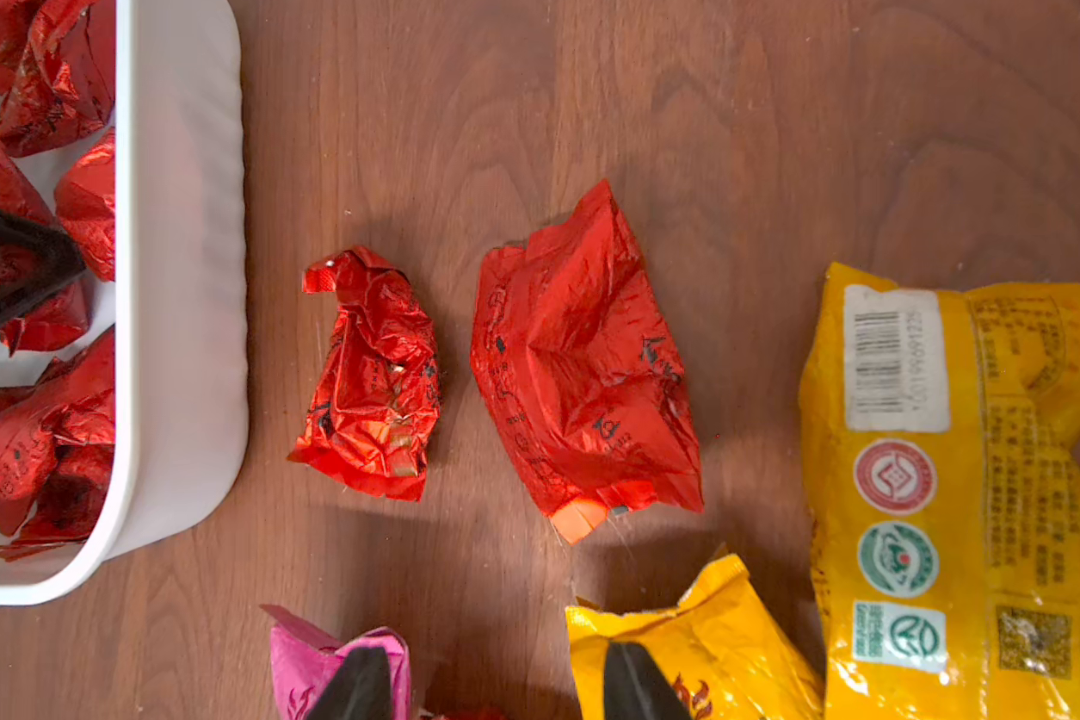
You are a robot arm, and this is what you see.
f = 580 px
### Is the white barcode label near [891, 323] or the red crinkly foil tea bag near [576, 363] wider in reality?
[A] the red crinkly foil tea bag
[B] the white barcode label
[A] the red crinkly foil tea bag

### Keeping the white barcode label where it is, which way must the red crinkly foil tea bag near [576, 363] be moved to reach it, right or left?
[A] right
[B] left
[A] right

